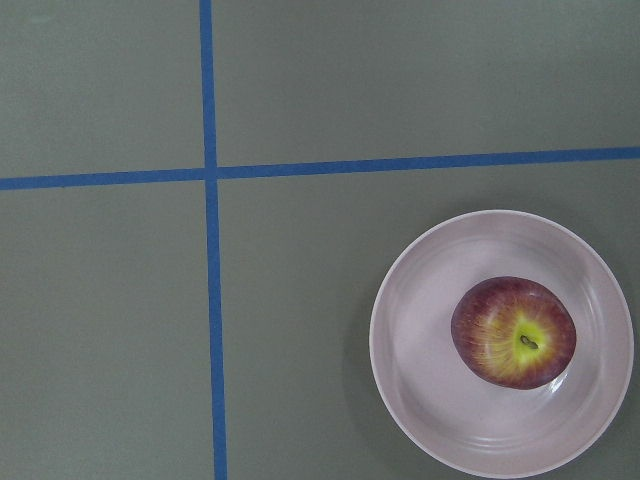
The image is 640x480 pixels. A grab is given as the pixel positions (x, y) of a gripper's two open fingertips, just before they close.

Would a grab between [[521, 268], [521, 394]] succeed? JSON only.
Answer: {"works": true}

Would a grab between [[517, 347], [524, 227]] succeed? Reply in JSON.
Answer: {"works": false, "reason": "finger_hits_object"}

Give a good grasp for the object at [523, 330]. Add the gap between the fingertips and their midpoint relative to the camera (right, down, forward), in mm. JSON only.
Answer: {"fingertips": [[489, 391], [521, 270]], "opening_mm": 90, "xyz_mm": [134, 64, 335]}

